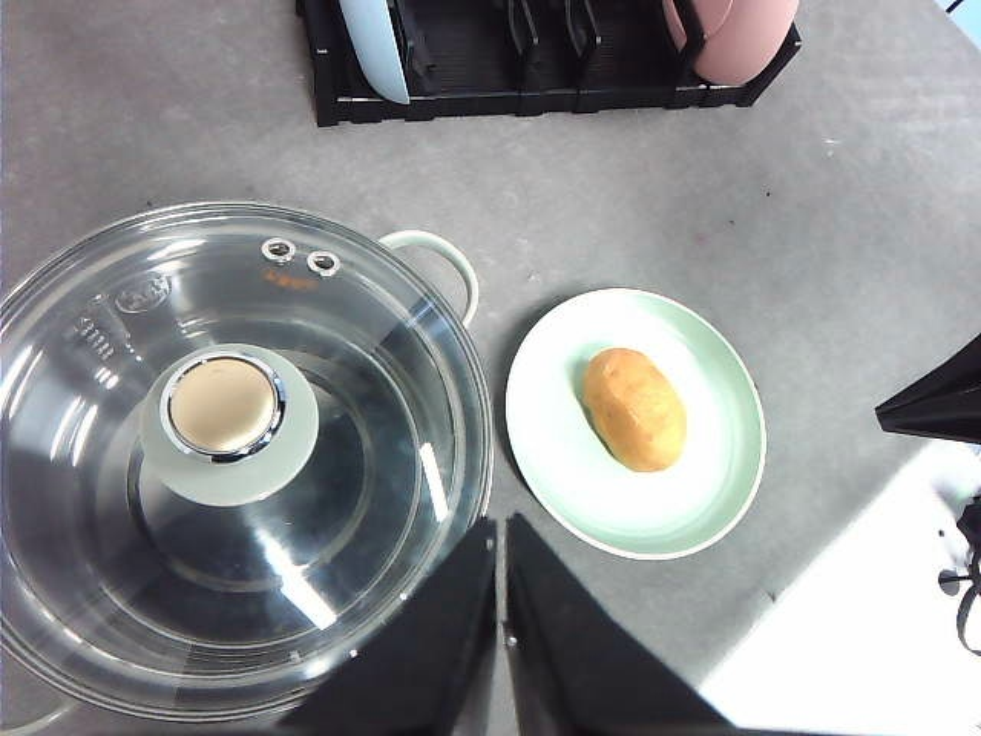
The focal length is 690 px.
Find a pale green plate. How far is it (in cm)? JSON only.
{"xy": [666, 514], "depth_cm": 51.9}
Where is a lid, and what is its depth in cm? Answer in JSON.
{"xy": [247, 414], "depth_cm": 27.8}
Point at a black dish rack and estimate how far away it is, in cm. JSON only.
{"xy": [479, 57], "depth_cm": 60.3}
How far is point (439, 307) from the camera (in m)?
0.38
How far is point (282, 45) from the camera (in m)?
0.57
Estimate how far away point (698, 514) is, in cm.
52.5
